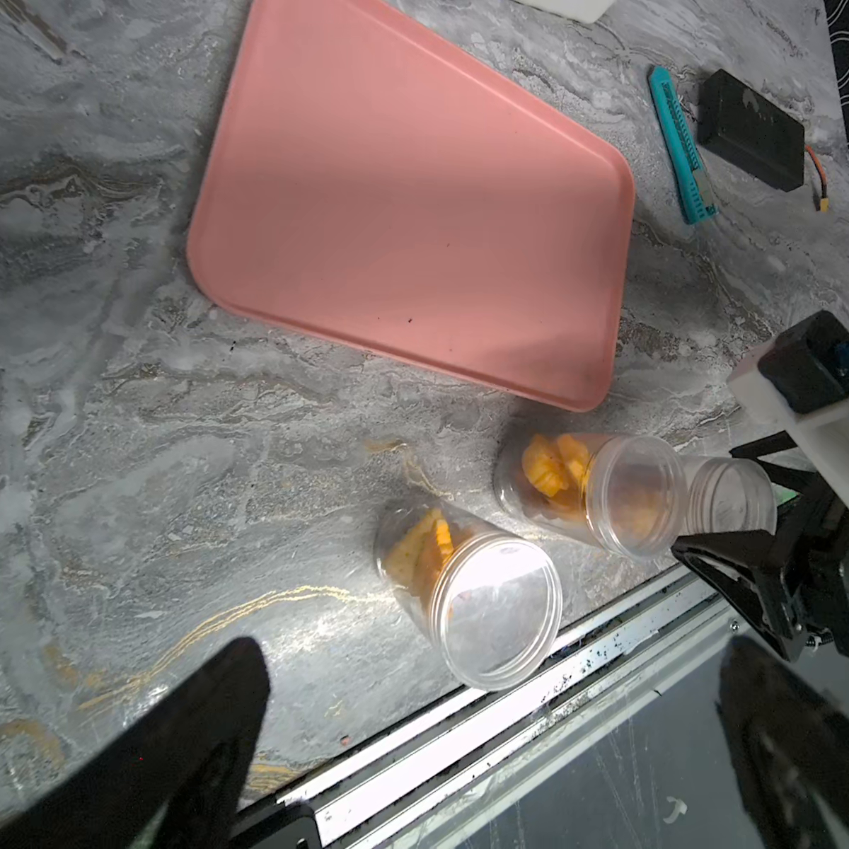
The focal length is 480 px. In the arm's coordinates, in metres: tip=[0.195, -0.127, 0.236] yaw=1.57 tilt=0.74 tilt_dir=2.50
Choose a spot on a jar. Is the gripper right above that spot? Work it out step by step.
Jar: at (601, 487)
Going straight down, the gripper lands at: (319, 525)
Error right in the image ≈ 0.132 m
Error up in the image ≈ 0.023 m
Image right, in the arm's axes = (cos(yaw), sin(yaw)) = (cos(1.57), sin(1.57)) = (0.001, 1.000)
Image up, in the arm's axes = (-sin(yaw), cos(yaw)) = (-1.000, 0.001)
Move = error right × image right + error up × image up = 0.132 × (0.001, 1.000) + 0.023 × (-1.000, 0.001) = (-0.023, 0.132) m
Goal = tip + move = (0.195, -0.127) + (-0.023, 0.132) = (0.172, 0.005) m
Length of the move = √((-0.023)² + 0.132²) = 0.134 m
Lined up (within 0.02 m)? 0.134 ≥ 0.02, so no
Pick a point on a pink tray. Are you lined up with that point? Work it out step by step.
Pink tray: at (413, 214)
Going straight down, the gripper lands at: (319, 525)
Error right in the image ≈ 0.054 m
Error up in the image ≈ 0.194 m
Image right, in the arm's axes = (cos(yaw), sin(yaw)) = (cos(1.57), sin(1.57)) = (0.001, 1.000)
Image up, in the arm's axes = (-sin(yaw), cos(yaw)) = (-1.000, 0.001)
Move = error right × image right + error up × image up = 0.054 × (0.001, 1.000) + 0.194 × (-1.000, 0.001) = (-0.194, 0.054) m
Goal = tip + move = (0.195, -0.127) + (-0.194, 0.054) = (0.001, -0.073) m
Length of the move = √((-0.194)² + 0.054²) = 0.201 m
Lined up (within 0.02 m)? 0.201 ≥ 0.02, so no
